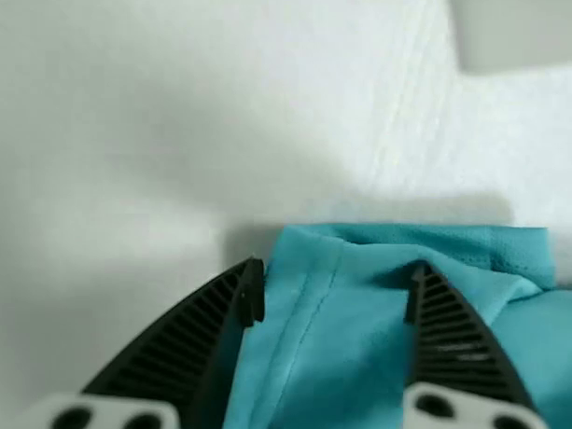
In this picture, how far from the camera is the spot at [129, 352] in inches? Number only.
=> 4
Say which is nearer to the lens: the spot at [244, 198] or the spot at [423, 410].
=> spot at [423, 410]
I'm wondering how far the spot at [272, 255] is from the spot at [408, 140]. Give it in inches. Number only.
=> 2
